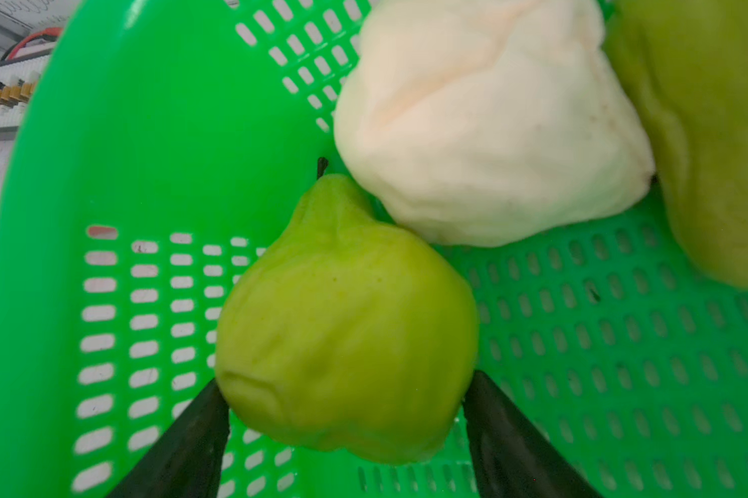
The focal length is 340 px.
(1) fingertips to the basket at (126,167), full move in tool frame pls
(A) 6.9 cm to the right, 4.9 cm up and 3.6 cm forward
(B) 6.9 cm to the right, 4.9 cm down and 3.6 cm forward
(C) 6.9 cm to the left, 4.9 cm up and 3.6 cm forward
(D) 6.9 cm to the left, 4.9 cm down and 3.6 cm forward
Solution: (C) 6.9 cm to the left, 4.9 cm up and 3.6 cm forward
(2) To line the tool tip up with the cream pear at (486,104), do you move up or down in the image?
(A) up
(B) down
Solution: (A) up
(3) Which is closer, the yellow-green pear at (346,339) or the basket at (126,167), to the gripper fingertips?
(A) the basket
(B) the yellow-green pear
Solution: (B) the yellow-green pear
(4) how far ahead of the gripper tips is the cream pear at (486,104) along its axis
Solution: 1.0 cm
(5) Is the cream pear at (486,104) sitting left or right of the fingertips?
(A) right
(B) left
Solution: (A) right
